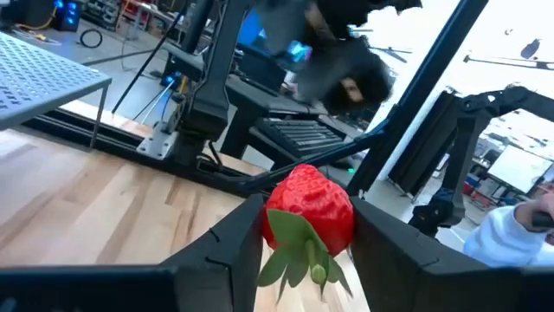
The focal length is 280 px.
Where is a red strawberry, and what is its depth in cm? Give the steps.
Location: (311, 206)
Opposite edges: (263, 226), (352, 232)
Size in the image = √((352 − 263)² + (232 − 226)²) = 89 px
Real size ≈ 2.8 cm
Distance from the camera = focal length × real size / size in the image = 280 × 2.8 / 89 = 8.8 cm
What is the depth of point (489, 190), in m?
4.339
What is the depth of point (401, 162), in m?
4.402
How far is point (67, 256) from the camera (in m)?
0.296
